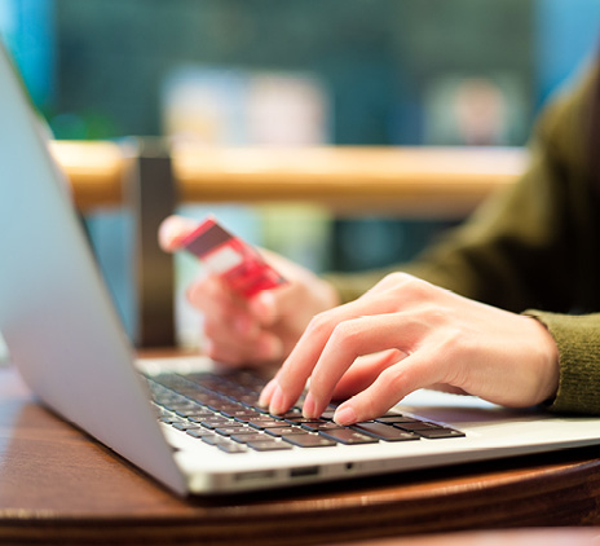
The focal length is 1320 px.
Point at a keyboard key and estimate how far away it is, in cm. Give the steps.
Position in the image: (385, 432)
Endpoints: (353, 426), (419, 437)
Apparent size = sqrt((419 - 353)^2 + (437 - 426)^2) = 67 px
Physical size ≈ 3.3 cm
Depth = focal length * physical size / apparent size = 1320 * 3.3 / 67 = 65.0 cm
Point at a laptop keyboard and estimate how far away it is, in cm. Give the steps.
Position in the image: (260, 428)
Endpoints: (151, 397), (459, 436)
Apparent size = sqrt((459 - 151)^2 + (436 - 397)^2) = 310 px
Physical size ≈ 16.1 cm
Depth = focal length * physical size / apparent size = 1320 * 16.1 / 310 = 68.6 cm
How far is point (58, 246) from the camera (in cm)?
61.8
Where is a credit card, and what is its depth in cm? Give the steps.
Position in the image: (232, 259)
Endpoints: (193, 232), (274, 287)
Apparent size = sqrt((274 - 193)^2 + (287 - 232)^2) = 98 px
Physical size ≈ 6.5 cm
Depth = focal length * physical size / apparent size = 1320 * 6.5 / 98 = 87.6 cm
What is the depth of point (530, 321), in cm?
73.9
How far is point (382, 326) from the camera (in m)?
0.688
